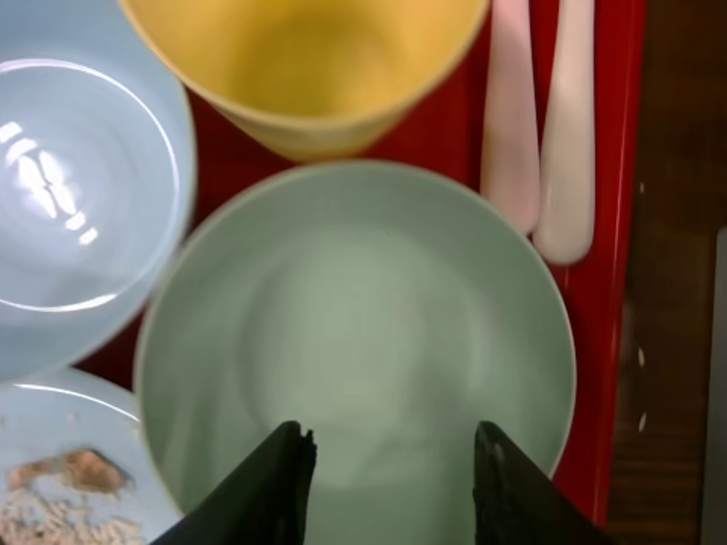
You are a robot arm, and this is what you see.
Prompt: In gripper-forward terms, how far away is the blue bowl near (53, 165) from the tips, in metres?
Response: 0.093 metres in the pointing direction.

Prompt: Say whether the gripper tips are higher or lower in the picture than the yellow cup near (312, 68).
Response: The gripper tips are lower in the picture.

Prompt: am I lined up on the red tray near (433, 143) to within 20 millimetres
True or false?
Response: false

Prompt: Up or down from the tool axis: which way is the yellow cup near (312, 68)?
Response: Move the gripper up.

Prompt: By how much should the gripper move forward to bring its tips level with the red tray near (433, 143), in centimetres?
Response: Around 11.6 centimetres to go.

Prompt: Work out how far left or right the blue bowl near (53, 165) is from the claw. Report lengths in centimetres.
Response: Roughly 11.4 centimetres left.

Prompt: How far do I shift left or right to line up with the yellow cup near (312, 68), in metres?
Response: Something like 0.028 metres left.

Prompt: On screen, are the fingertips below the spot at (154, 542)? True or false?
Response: False.

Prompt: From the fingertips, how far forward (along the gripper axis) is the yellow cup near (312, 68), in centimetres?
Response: 11.8 centimetres.

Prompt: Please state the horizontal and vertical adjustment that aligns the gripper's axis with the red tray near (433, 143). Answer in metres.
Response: Move the gripper 0.016 metres right and 0.035 metres up.

